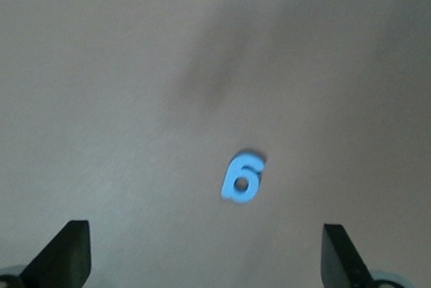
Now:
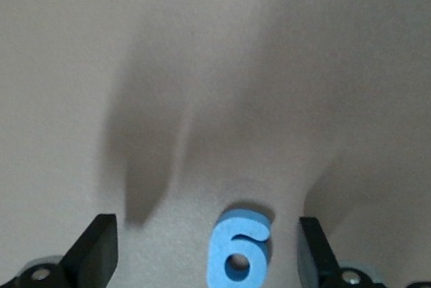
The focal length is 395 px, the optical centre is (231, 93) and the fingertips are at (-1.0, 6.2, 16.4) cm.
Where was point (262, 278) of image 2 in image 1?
[255, 193]
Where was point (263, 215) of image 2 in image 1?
[261, 158]
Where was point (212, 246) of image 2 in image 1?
[228, 171]
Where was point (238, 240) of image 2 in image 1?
[244, 169]
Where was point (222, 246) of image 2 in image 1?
[235, 171]
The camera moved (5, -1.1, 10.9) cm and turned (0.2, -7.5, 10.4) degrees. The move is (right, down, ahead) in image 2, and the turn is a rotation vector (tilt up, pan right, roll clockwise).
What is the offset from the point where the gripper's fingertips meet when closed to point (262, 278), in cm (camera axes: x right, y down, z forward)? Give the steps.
Same point in image 1: (255, 193)
Lens distortion: small
Corrected for the turn = (255, 193) rotated by (-0.2, 7.5, -10.4) degrees = (326, 186)
Shift in y = 186 − 278 = -92 px
Pixels from centre = 186 − 93 = 93 px
Depth = (focal length × move down − pixels from centre × move ahead) / shift = (395 × (-1.1) − 93 × 10.9) / (-92) = (-434.5 − 1013.7) / (-92) = -1448.2 / (-92) = 15.7 cm
Right of the camera = (x − centre x) × depth / focal length = (262 − 231) × 15.7 / 395 = 1.2 cm
Down from the camera = (y − centre y) × depth / focal length = (278 − 93) × 15.7 / 395 = 7.4 cm
From the fingertips = (right, down, depth) − fingertips = (1.2, 7.4, 15.7) − (-1.0, 6.2, 16.4) = (2.2, 1.2, -0.7) cm
Would the fingertips close on that exact spot? maybe
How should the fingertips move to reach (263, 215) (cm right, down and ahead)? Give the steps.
Same point in image 1: (261, 158)
Lens distortion: small
Corrected for the turn = (261, 158) rotated by (-0.2, 7.5, -10.4) degrees = (325, 149)
Shift in y = 149 − 215 = -66 px
Pixels from centre = 149 − 93 = 56 px
Depth = (focal length × move down − pixels from centre × move ahead) / shift = (395 × (-1.1) − 56 × 10.9) / (-66) = (-434.5 − 610.4) / (-66) = -1044.9 / (-66) = 15.8 cm
Right of the camera = (x − centre x) × depth / focal length = (263 − 231) × 15.8 / 395 = 1.3 cm
Down from the camera = (y − centre y) × depth / focal length = (215 − 93) × 15.8 / 395 = 4.9 cm
From the fingertips = (right, down, depth) − fingertips = (1.3, 4.9, 15.8) − (-1.0, 6.2, 16.4) = (2.3, -1.3, -0.6) cm
Would the fingertips close on that exact spot? maybe
